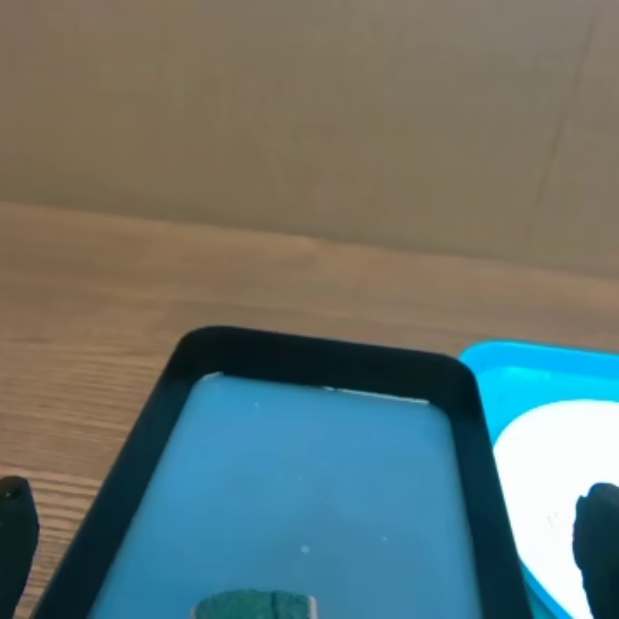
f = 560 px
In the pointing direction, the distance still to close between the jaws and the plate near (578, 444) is 20.0 cm.
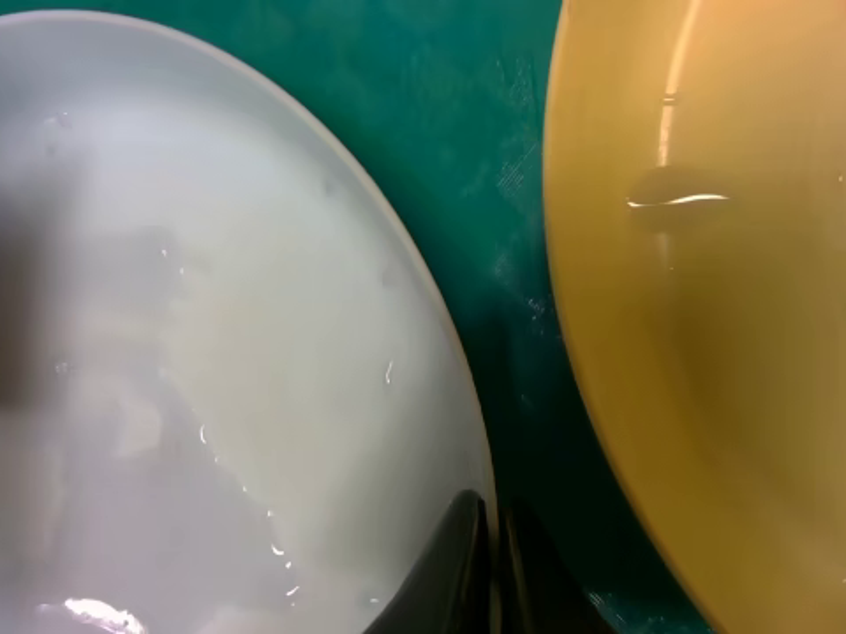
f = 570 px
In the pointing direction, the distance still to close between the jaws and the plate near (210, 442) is 2.0 cm.
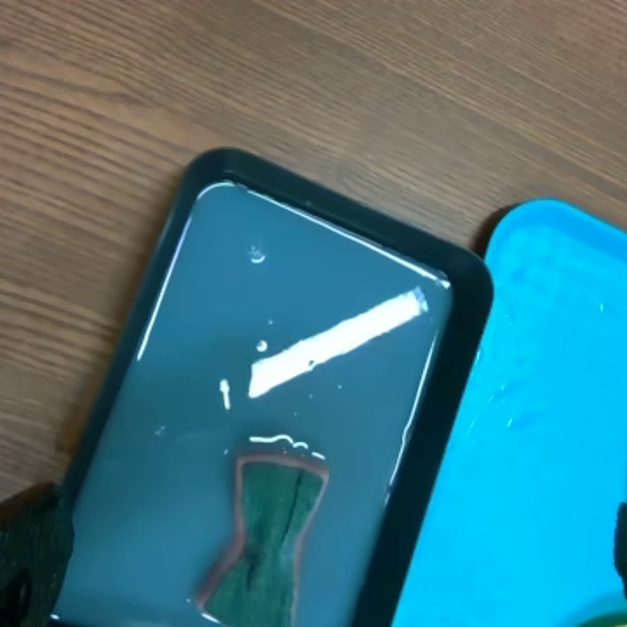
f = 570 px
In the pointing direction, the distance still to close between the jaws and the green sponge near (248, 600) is 13.6 cm.
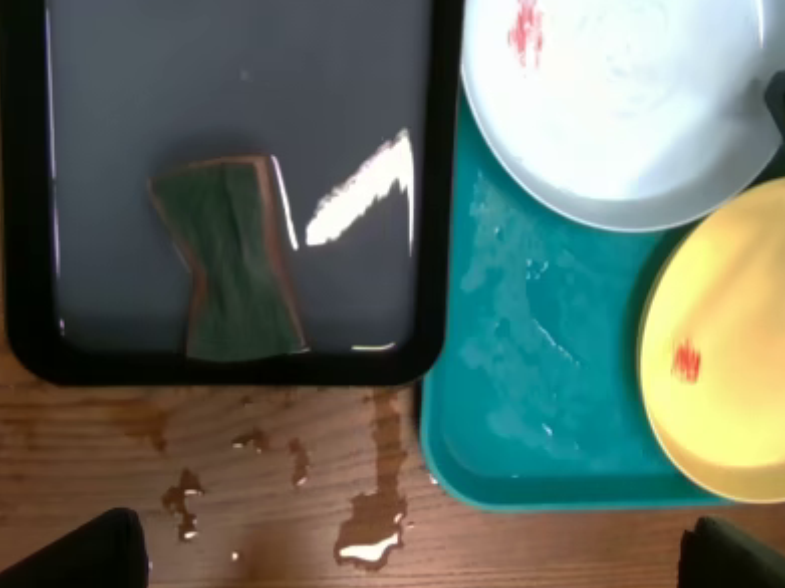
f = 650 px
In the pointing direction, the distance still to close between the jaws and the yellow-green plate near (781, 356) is 25.5 cm.
